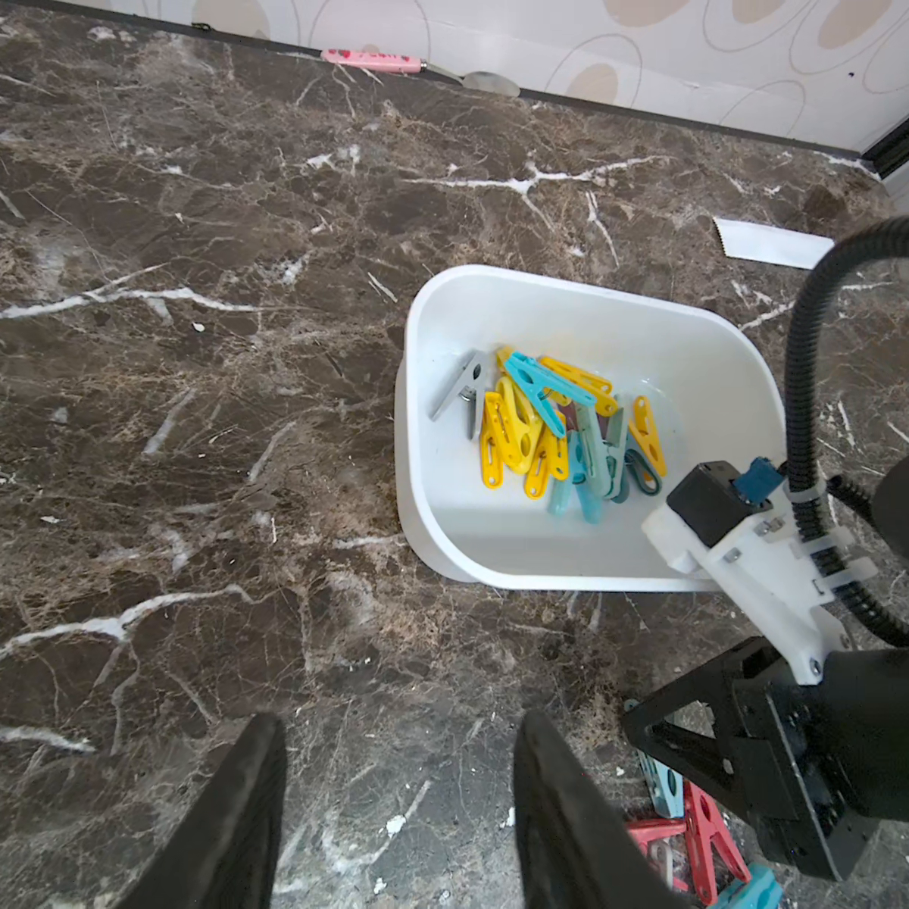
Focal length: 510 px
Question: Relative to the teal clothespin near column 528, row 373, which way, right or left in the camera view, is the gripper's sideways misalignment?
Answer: Left

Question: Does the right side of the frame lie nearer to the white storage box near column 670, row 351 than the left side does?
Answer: Yes

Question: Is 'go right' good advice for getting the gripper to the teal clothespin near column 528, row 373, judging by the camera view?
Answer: Yes

